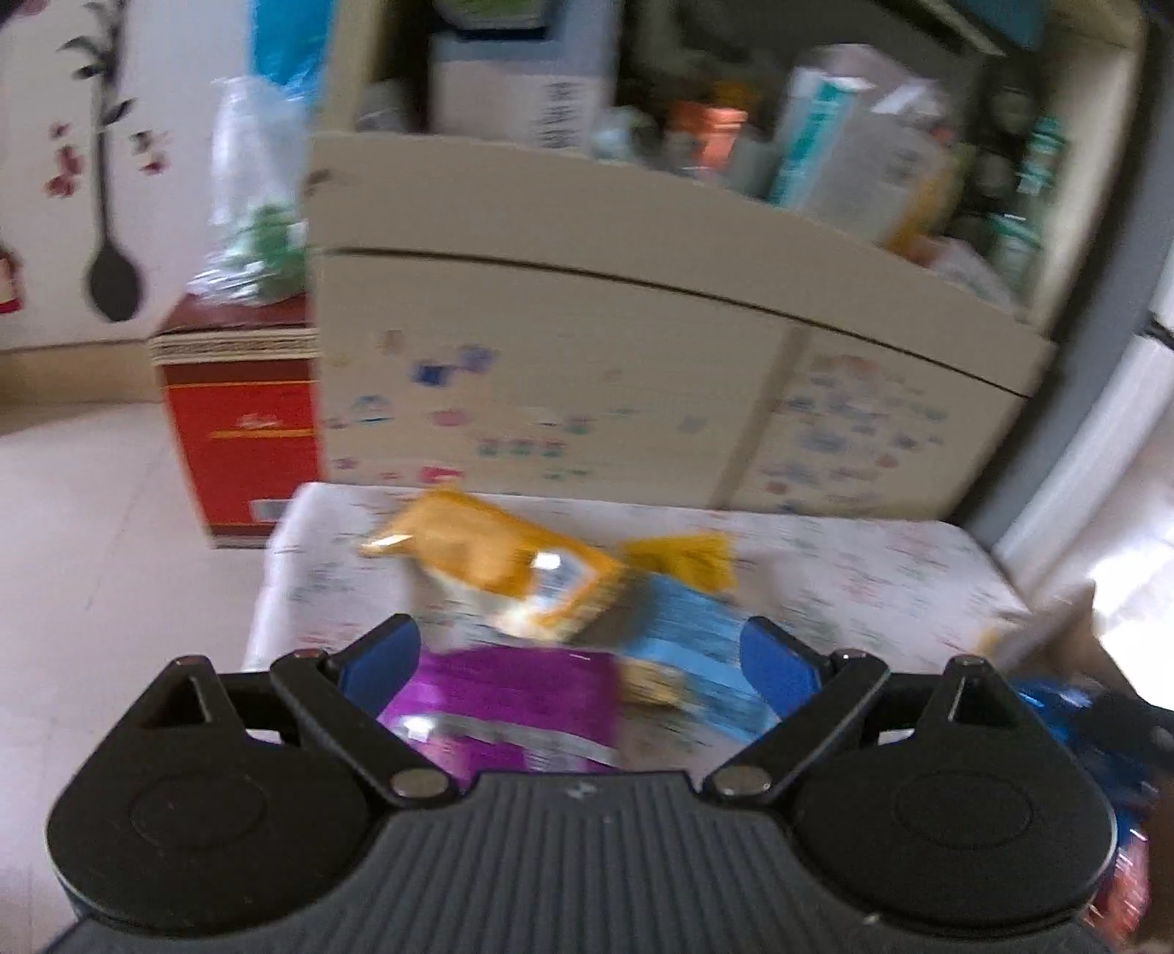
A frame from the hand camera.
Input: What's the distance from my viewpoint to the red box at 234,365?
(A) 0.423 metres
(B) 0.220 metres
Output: (A)
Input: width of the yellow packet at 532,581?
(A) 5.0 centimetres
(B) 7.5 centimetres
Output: (A)
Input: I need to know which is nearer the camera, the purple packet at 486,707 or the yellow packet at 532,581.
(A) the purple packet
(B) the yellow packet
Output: (A)
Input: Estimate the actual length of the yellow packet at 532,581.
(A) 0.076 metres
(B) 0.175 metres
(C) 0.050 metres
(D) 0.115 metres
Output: (D)
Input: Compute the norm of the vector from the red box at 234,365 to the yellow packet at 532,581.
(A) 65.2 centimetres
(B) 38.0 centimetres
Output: (B)
